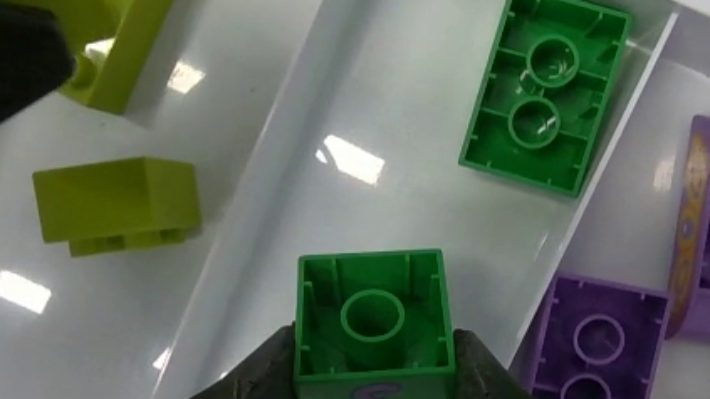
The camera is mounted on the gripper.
**Question:** Which way — left or right — should the gripper slide to line up with the purple brick at pixel (x=591, y=371)?
A. left B. right
**Answer:** B.

**Question:** In the photo, is the green brick at pixel (x=375, y=354) right or left of the purple brick at pixel (x=591, y=371)?
A. right B. left
**Answer:** B.

